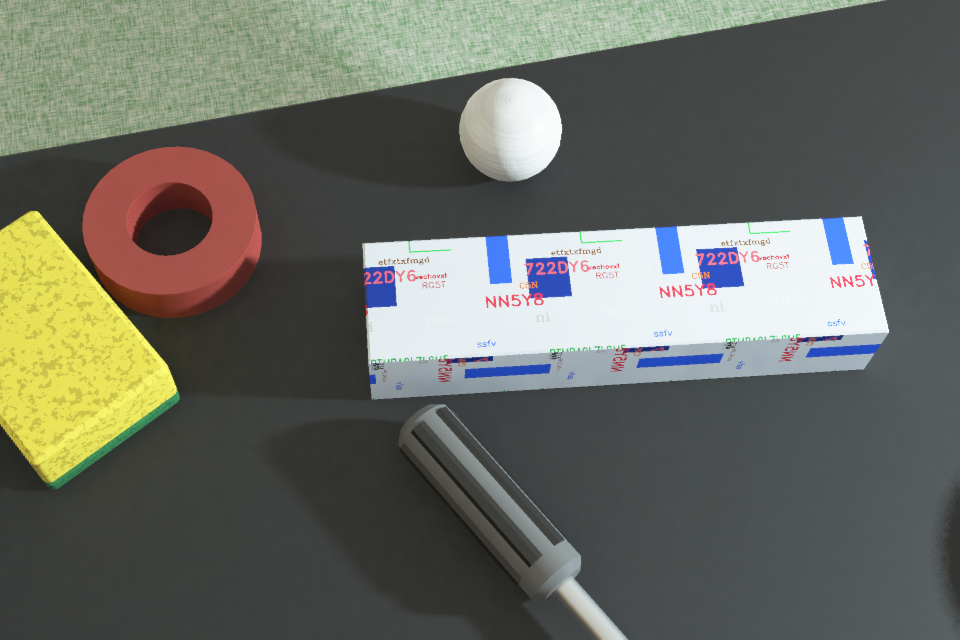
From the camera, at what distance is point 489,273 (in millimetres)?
489

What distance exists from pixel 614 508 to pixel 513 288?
3.39 inches

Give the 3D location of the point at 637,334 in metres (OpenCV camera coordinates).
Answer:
(0.055, 0.005, 0.480)

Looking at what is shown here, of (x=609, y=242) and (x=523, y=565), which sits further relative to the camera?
(x=609, y=242)

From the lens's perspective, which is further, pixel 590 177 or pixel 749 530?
pixel 590 177

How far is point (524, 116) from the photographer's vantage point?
0.514m

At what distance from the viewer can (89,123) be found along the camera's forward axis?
5.418 feet

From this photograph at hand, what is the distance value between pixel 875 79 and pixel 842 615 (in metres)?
0.232

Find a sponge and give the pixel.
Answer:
(68,358)

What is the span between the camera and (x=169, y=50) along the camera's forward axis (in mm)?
1704

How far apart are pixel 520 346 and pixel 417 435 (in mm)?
47

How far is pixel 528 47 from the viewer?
1725 millimetres

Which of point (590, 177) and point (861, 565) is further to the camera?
point (590, 177)

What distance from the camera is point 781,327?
483 millimetres

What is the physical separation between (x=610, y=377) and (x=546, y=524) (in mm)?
68

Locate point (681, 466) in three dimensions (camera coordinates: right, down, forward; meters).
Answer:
(0.073, 0.053, 0.494)

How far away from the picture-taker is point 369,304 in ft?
1.581

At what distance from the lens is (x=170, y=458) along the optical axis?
0.489 meters
